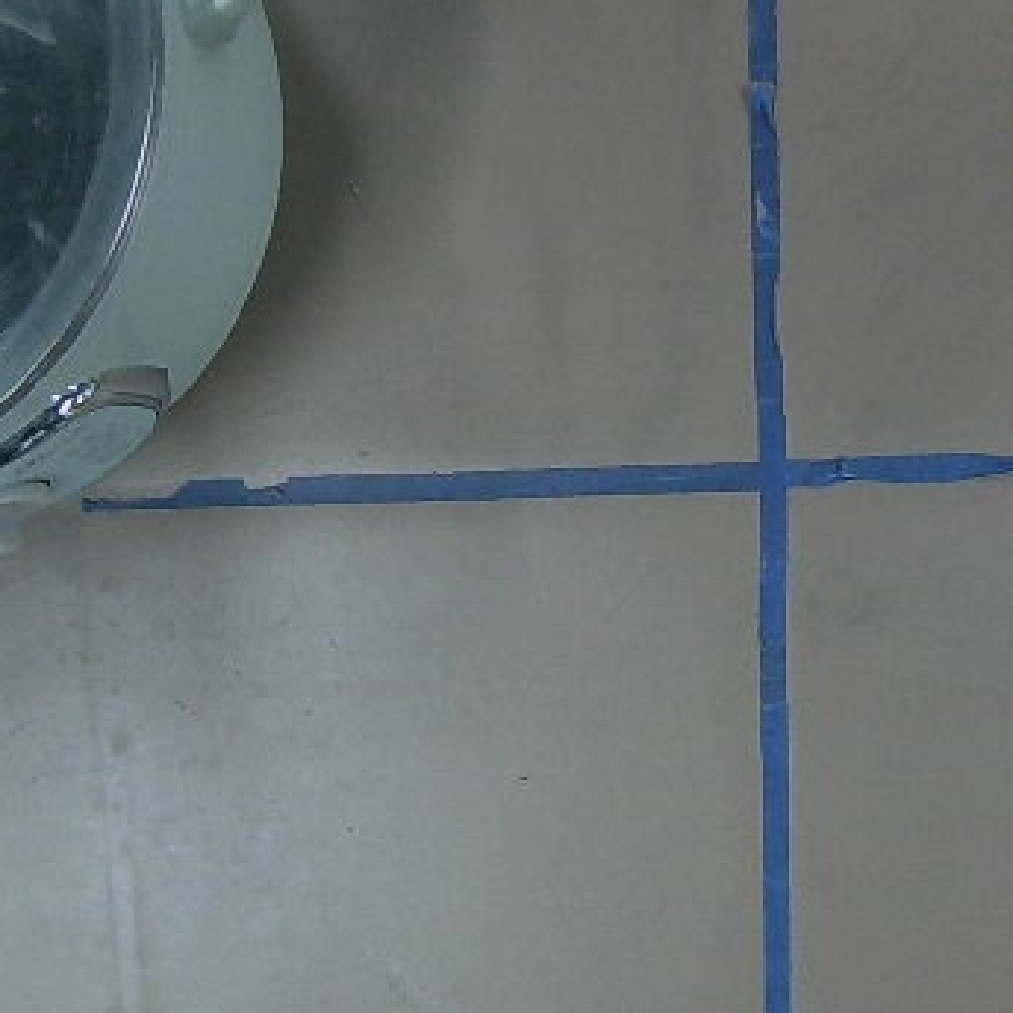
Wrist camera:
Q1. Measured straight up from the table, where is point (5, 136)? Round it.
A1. Approximately 5 cm.

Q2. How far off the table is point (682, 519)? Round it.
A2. Approximately 0 cm.

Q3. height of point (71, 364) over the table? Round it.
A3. Approximately 13 cm.

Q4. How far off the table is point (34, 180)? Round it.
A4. Approximately 5 cm.

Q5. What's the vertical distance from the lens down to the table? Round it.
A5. Approximately 49 cm.

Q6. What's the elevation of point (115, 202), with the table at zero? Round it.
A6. Approximately 13 cm.

